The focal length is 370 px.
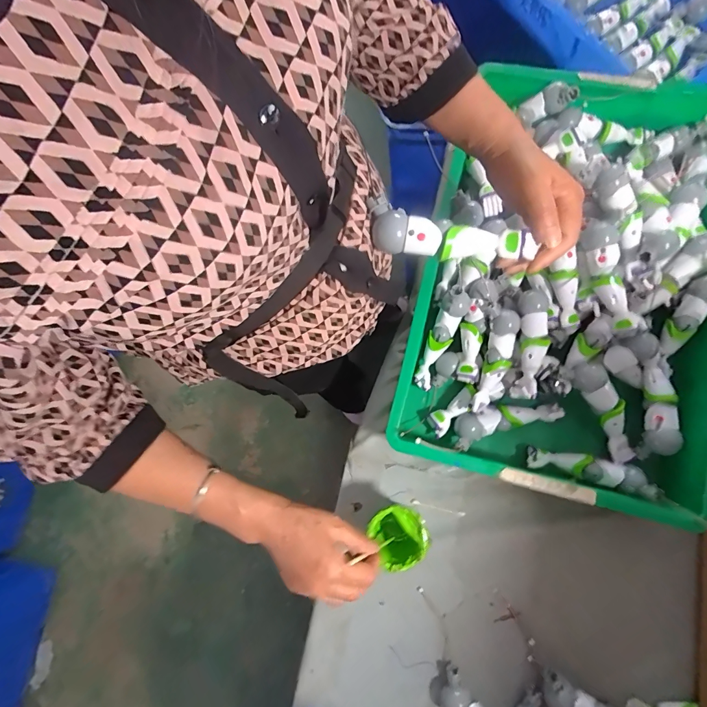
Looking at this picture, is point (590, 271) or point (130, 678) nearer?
point (590, 271)

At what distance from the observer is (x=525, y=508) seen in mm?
503

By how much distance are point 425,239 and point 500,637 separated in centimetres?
51.0

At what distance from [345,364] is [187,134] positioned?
108.5cm

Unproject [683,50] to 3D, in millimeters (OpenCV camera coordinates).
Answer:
(518, -476, 587)

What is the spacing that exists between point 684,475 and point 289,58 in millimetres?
571

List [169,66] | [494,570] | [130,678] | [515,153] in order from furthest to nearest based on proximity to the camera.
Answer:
1. [130,678]
2. [494,570]
3. [515,153]
4. [169,66]

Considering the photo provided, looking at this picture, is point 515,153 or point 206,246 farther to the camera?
point 515,153

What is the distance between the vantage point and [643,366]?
0.48 m

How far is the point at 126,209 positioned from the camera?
16.1 cm

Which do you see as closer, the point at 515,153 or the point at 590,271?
the point at 515,153

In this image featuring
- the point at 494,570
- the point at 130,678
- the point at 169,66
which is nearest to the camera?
the point at 169,66

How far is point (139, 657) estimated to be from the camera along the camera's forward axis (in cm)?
123.4

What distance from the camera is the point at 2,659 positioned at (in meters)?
1.18

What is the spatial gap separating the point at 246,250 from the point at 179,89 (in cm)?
7.6

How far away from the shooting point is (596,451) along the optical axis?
0.52 metres

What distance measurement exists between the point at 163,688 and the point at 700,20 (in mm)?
2067

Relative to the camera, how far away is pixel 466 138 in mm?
359

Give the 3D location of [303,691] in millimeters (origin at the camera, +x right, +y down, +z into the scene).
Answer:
(-66, 451, 499)

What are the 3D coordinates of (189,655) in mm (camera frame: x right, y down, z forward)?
(-525, 969, 1200)

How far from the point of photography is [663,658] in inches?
18.00

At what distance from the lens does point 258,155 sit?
0.634 feet

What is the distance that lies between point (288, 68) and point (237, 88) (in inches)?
1.31
